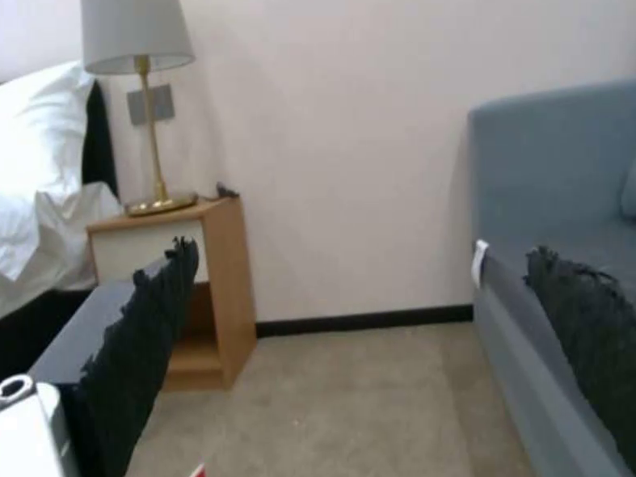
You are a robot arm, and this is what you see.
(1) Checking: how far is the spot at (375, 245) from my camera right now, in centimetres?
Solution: 144.8 centimetres
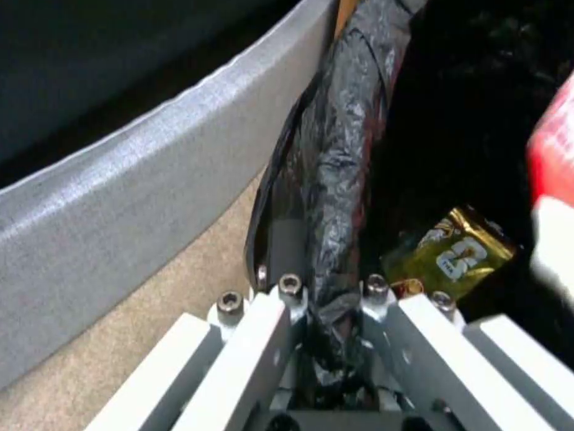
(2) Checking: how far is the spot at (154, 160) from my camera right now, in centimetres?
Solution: 37.6 centimetres
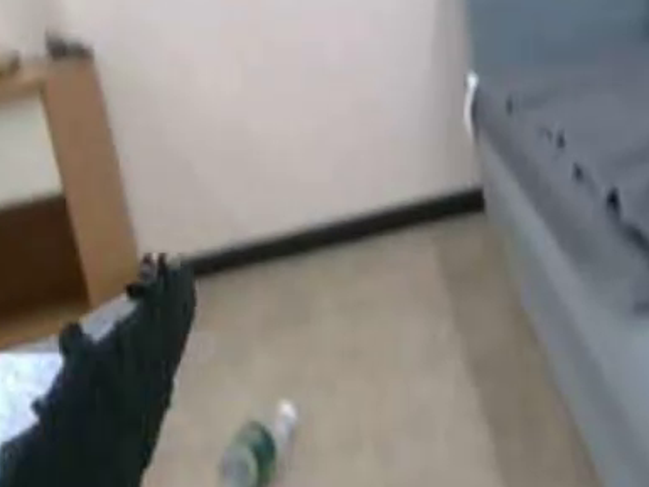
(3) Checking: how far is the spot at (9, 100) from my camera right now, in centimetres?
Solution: 162.9 centimetres
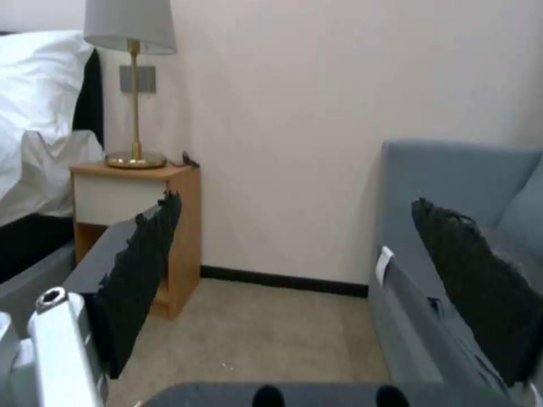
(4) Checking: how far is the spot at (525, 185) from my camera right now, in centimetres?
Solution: 94.6 centimetres
